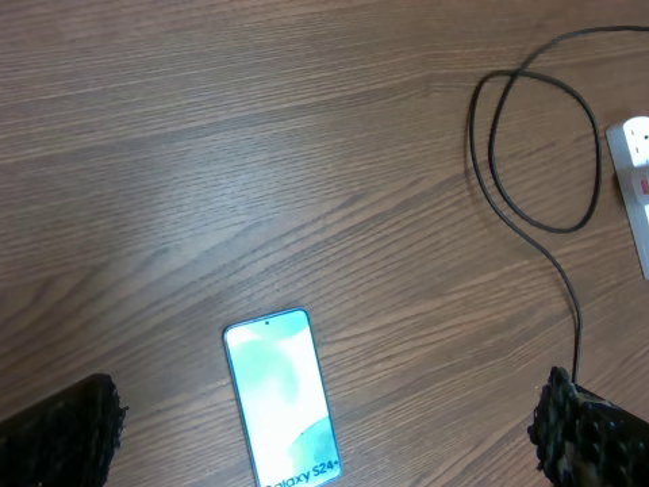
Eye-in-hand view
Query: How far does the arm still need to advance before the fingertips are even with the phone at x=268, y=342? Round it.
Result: 23 centimeters.
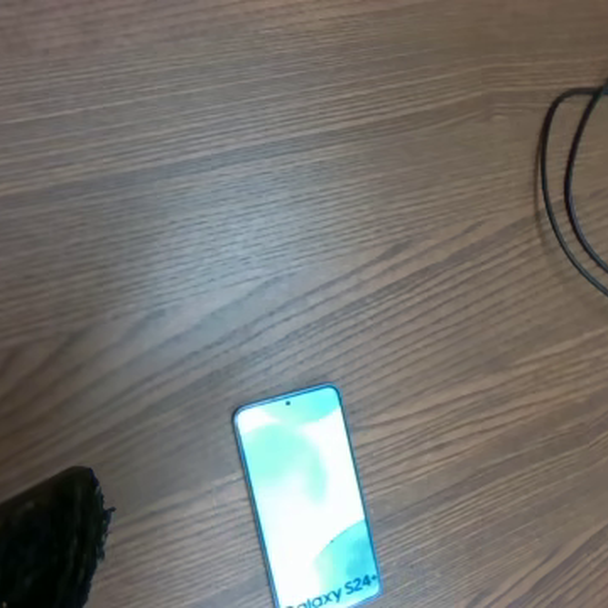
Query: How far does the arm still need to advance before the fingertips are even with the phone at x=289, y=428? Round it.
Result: 23 centimeters.
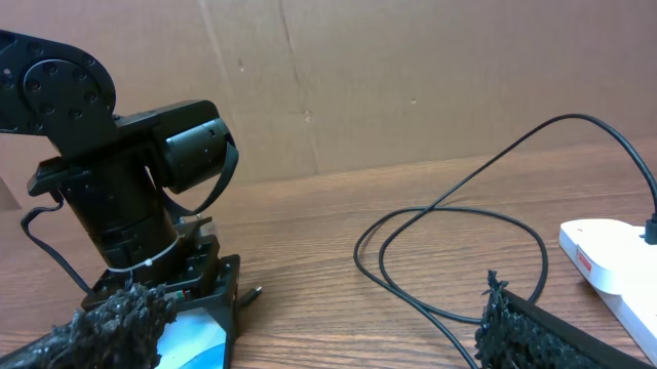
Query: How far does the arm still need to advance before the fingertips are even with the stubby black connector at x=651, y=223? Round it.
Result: 16 centimeters.
